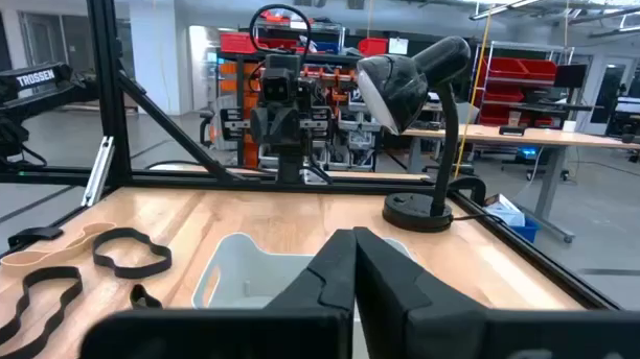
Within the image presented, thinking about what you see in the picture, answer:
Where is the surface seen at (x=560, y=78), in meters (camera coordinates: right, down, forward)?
(2.489, -1.048, 3.494)

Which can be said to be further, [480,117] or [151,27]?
[151,27]

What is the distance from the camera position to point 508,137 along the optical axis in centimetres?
236.6

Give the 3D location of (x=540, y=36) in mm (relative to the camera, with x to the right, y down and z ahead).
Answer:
(3100, -2027, 4747)

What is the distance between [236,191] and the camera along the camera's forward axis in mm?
714

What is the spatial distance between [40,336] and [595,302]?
0.582m

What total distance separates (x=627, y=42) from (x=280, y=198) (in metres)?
6.091

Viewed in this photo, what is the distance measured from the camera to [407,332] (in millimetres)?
56

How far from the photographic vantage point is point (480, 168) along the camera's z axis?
12.998 ft

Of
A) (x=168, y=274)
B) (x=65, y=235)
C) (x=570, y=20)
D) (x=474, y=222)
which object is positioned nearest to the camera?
(x=168, y=274)

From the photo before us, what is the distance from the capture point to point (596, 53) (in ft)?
15.260

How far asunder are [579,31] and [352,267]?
20.225 ft

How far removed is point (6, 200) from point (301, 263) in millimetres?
3240

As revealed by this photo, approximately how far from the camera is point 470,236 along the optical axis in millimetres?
573

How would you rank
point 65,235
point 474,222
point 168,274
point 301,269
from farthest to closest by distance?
point 474,222, point 65,235, point 168,274, point 301,269

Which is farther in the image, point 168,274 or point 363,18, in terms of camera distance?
point 363,18

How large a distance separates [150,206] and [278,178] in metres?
0.256

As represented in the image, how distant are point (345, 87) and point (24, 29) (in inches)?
191.68

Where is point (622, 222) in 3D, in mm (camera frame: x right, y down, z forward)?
(2626, 376, 2916)

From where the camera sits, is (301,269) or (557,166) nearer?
(301,269)

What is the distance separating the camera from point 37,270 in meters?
0.389

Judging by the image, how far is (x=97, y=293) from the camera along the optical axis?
37.1 cm

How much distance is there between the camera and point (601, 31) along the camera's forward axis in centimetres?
463.9
